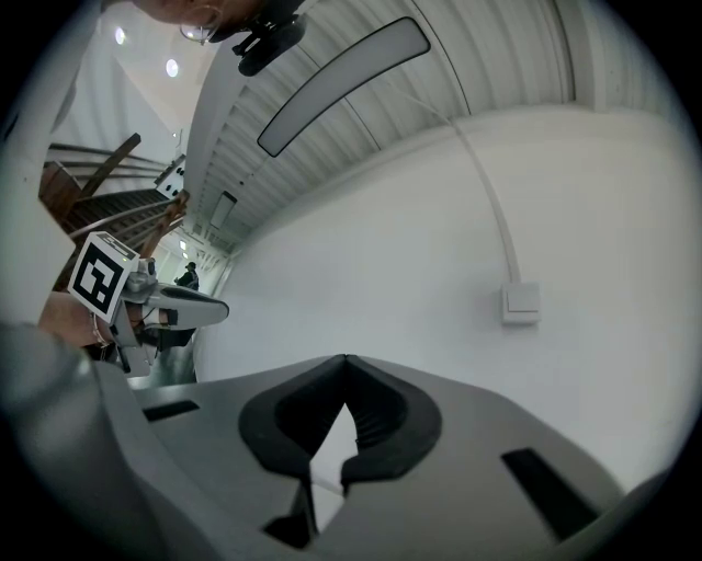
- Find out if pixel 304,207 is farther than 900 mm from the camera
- yes
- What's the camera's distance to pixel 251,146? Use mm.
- The camera is 1311 mm from pixel 251,146.
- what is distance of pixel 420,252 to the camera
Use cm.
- Looks like 52.1 cm.
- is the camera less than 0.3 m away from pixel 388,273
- no
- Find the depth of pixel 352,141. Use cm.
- That's 116.5 cm.
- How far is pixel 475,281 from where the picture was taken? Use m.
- I'd estimate 0.375 m.
